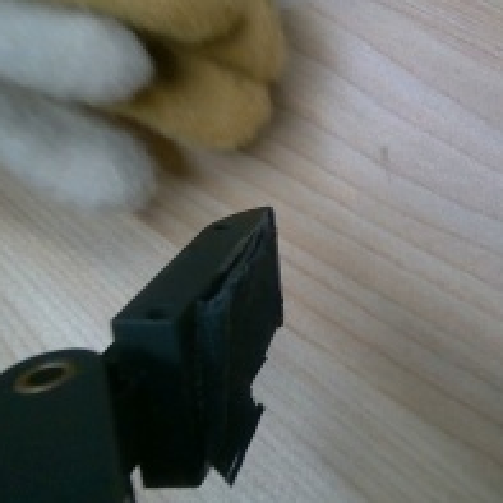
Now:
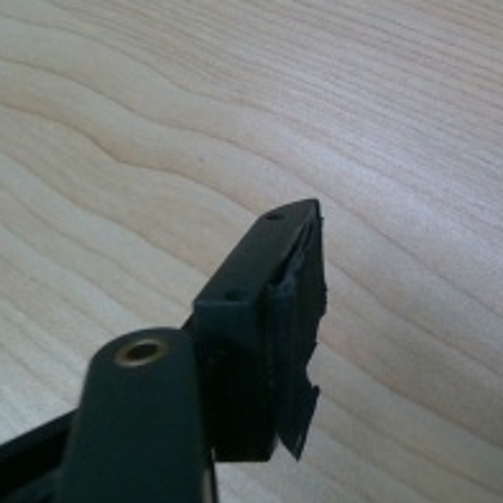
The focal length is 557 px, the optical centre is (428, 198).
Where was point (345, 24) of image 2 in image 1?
out of view
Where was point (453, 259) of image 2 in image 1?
[445, 74]
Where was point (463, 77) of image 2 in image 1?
out of view
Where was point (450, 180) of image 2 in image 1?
[445, 12]
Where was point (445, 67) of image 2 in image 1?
out of view
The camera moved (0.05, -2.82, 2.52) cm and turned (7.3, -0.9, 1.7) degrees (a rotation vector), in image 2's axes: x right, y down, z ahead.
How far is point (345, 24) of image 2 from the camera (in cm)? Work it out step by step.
In image 1: out of view, so can't triangulate
Depth by eye ≈ 16.8 cm
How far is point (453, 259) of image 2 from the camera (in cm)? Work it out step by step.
In image 1: (445, 74)
Lens distortion: small
Without the rotation = (445, 74) rotated by (-7.3, 0.9, -1.7) degrees = (451, 146)
Parallax in y = 146 − 259 = -113 px
Pixels from centre = 146 − 198 = -52 px
Depth = (focal length × move down − pixels from centre × move ahead) ÷ parallax = (557 × (-2.82) − (-52) × 2.52) ÷ (-113) = (-1570.74 − (-131.04)) ÷ (-113) = -1439.7 ÷ (-113) = 12.7 cm
